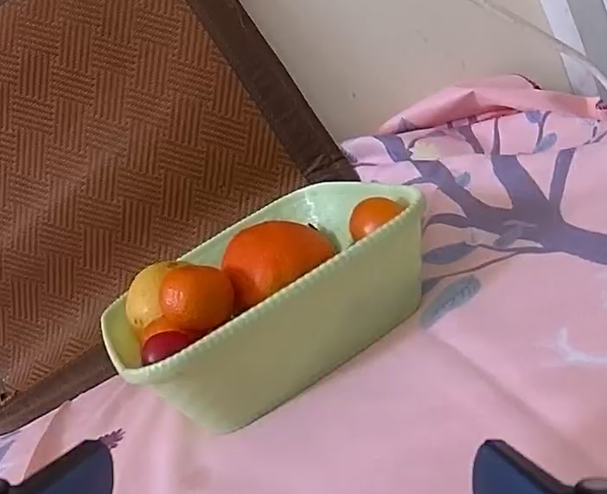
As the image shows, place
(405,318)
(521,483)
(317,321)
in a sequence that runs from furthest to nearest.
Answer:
(405,318)
(317,321)
(521,483)

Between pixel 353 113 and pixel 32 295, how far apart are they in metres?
0.31

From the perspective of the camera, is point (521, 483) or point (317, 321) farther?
point (317, 321)

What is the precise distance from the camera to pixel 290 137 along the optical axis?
0.51 meters

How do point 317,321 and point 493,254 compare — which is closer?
point 317,321

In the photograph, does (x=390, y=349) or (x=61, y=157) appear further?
(x=61, y=157)

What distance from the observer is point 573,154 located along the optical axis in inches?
14.50

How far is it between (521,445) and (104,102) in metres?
0.41

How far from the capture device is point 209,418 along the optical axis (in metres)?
0.29

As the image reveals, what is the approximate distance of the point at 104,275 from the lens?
0.51m

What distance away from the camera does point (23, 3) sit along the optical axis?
448 mm

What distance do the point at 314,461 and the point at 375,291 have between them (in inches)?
3.52

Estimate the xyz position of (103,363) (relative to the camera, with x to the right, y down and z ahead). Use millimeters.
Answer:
(-148, 85, 455)

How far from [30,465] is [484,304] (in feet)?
0.90

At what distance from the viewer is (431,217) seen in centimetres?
39.9

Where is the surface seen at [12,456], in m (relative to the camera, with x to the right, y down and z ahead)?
(-0.198, 0.139, 0.389)

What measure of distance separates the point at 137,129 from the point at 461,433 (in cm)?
36.4

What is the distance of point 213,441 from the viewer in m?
0.29

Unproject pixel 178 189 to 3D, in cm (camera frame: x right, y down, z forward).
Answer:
(-9.9, -4.7, 50.6)

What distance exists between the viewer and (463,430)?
8.68 inches

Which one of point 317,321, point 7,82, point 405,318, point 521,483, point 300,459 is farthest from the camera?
point 7,82

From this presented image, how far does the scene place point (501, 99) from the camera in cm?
50.4

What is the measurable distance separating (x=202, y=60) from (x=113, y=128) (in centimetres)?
8.8
